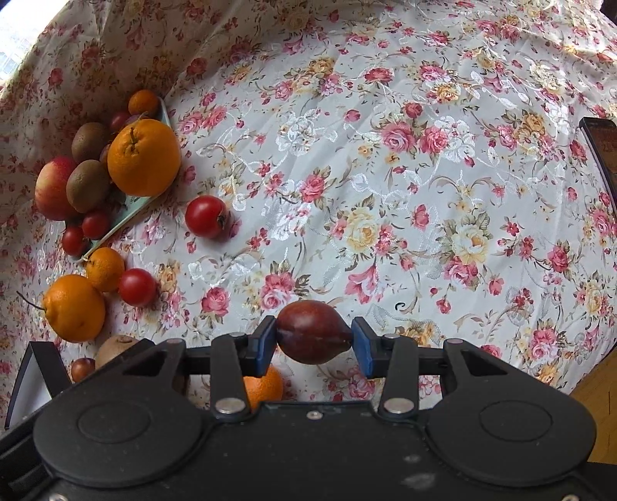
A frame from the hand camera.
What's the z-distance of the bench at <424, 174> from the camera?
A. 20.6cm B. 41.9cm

A. 20.6cm

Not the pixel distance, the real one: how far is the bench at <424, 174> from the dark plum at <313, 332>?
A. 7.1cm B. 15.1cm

B. 15.1cm

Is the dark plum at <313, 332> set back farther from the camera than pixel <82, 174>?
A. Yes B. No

B. No

